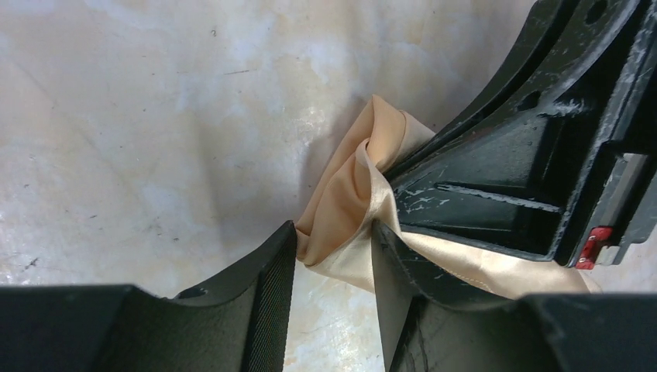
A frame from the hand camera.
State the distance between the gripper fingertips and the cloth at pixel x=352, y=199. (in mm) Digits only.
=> 18
